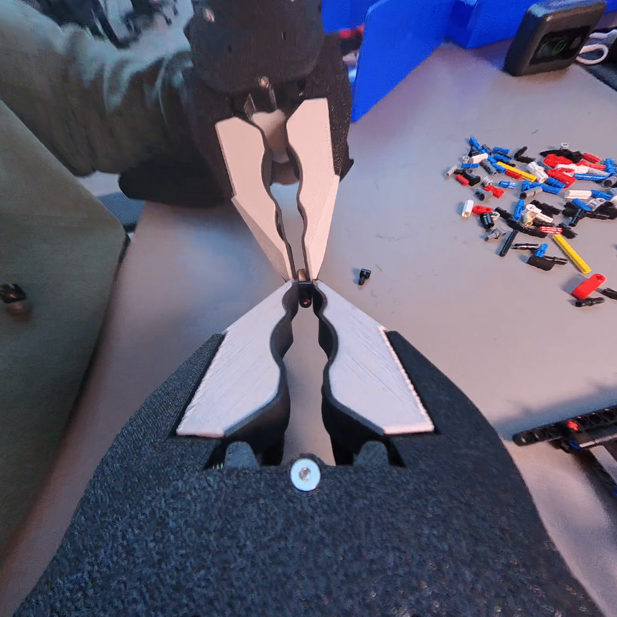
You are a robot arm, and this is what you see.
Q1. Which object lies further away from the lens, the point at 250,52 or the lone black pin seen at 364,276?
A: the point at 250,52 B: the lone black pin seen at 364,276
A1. B

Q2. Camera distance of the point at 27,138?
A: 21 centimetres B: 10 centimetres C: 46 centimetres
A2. A

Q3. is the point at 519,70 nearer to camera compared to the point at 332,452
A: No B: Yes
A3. A

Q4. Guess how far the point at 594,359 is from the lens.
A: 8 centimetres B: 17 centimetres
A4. B

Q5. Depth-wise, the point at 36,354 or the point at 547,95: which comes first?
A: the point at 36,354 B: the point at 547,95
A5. A

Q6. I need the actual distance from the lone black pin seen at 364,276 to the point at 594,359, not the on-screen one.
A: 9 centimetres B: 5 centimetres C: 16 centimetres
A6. C

